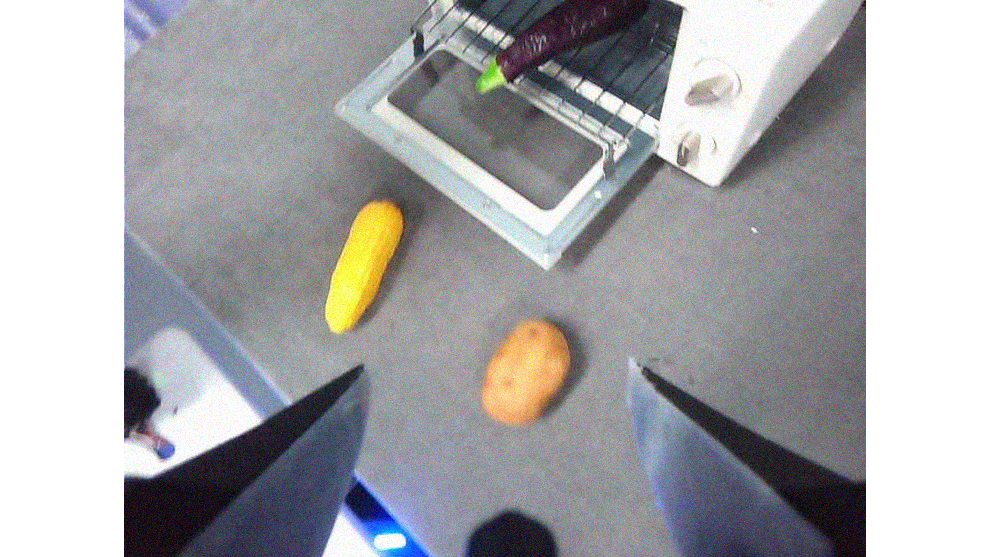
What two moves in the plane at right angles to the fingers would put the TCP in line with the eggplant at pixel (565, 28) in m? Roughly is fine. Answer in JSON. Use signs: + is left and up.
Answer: {"left_m": -0.05, "up_m": 0.11}
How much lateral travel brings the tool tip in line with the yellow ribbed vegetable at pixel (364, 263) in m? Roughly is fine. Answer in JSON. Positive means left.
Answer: {"left_m": 0.13}
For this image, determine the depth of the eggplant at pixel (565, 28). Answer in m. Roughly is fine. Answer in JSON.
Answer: {"result_m": 0.45}
